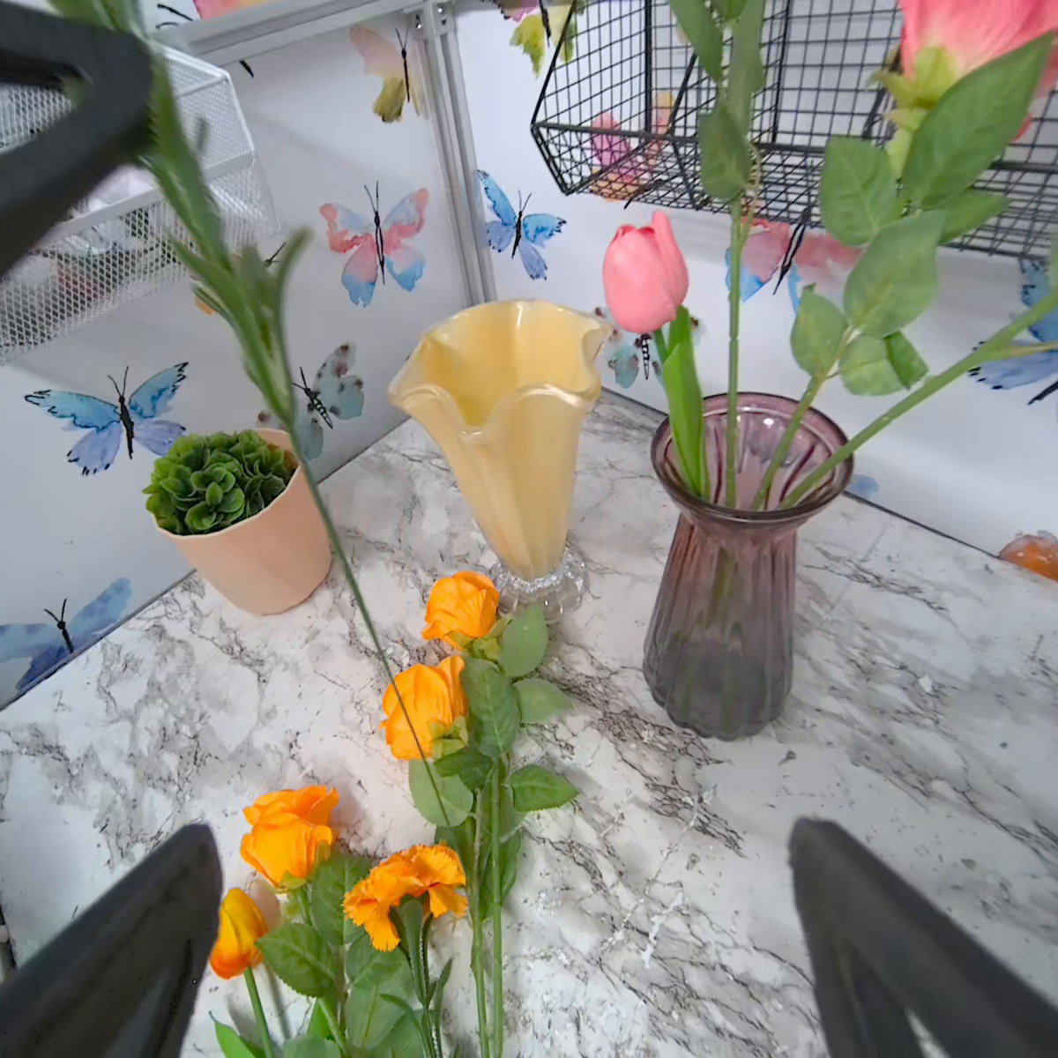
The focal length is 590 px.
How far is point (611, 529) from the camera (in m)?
0.583
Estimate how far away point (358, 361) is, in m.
0.738
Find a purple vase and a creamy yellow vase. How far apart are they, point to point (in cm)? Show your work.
Purple vase: pixel (730, 587), depth ≈ 33.1 cm
Creamy yellow vase: pixel (511, 430), depth ≈ 35.9 cm
Difference in the image plane ≈ 14.8 cm
Depth difference = 35.9 - 33.1 = 2.8 cm
Straight-line distance = sqrt(difference in the image plane^2 + depth difference^2) = sqrt(14.8^2 + 2.8^2) = 15.1 cm
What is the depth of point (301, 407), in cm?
71.3
